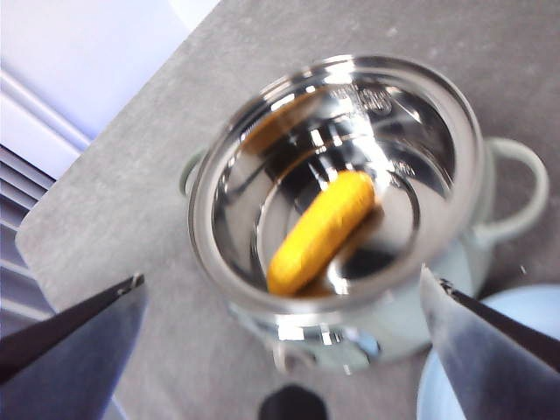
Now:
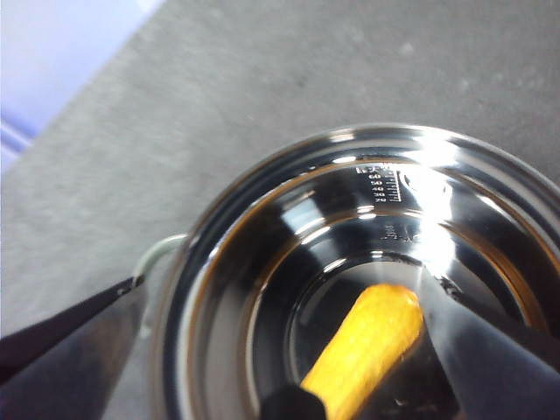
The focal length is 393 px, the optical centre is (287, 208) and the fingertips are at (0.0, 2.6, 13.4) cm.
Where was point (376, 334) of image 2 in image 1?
[337, 197]
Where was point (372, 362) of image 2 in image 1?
[334, 214]
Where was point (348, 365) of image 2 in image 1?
[319, 217]
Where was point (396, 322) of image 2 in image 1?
[352, 189]
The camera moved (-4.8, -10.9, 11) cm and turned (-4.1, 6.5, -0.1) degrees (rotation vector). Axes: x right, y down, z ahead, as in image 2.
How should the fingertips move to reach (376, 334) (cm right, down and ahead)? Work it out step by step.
Match in image 1: (337, 197)
Lens distortion: small
Corrected for the turn = (337, 197) rotated by (4.1, -6.5, 0.1) degrees = (292, 169)
Disparity in y = 169 − 334 = -165 px
Pixels from centre = 169 − 208 = -39 px
Depth = (focal length × move down − pixels from centre × move ahead) / disparity = (393 × (-10.9) − (-39) × 11) / (-165) = (-4283.7 − (-429)) / (-165) = -3854.7 / (-165) = 23.4 cm
Right of the camera = (x − centre x) × depth / focal length = (376 − 287) × 23.4 / 393 = 5.3 cm
Down from the camera = (y − centre y) × depth / focal length = (334 − 208) × 23.4 / 393 = 7.5 cm
From the fingertips = (right, down, depth) − fingertips = (5.3, 7.5, 23.4) − (0.0, 2.6, 13.4) = (5.3, 4.9, 10.0) cm
Between the fingers? no
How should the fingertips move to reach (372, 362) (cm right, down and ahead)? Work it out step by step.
Match in image 1: (334, 214)
Lens distortion: small
Corrected for the turn = (334, 214) rotated by (4.1, -6.5, 0.1) degrees = (289, 186)
Disparity in y = 186 − 362 = -176 px
Pixels from centre = 186 − 208 = -22 px
Depth = (focal length × move down − pixels from centre × move ahead) / disparity = (393 × (-10.9) − (-22) × 11) / (-176) = (-4283.7 − (-242)) / (-176) = -4041.7 / (-176) = 23.0 cm
Right of the camera = (x − centre x) × depth / focal length = (372 − 287) × 23.0 / 393 = 5.0 cm
Down from the camera = (y − centre y) × depth / focal length = (362 − 208) × 23.0 / 393 = 9.0 cm
From the fingertips = (right, down, depth) − fingertips = (5.0, 9.0, 23.0) − (0.0, 2.6, 13.4) = (5.0, 6.4, 9.6) cm
Between the fingers? no
